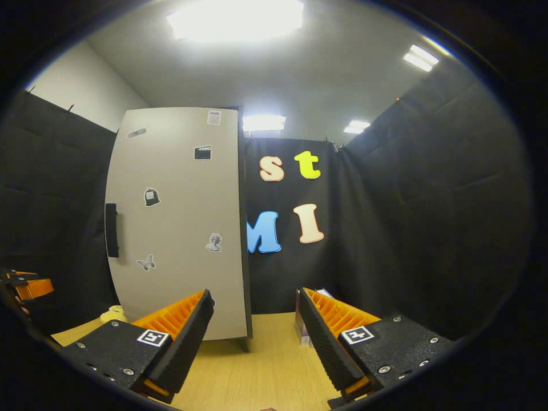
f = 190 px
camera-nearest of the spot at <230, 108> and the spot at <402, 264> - the spot at <230, 108>
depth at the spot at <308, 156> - 1375 millimeters
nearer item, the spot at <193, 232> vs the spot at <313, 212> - the spot at <193, 232>
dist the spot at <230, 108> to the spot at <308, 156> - 992 millimeters
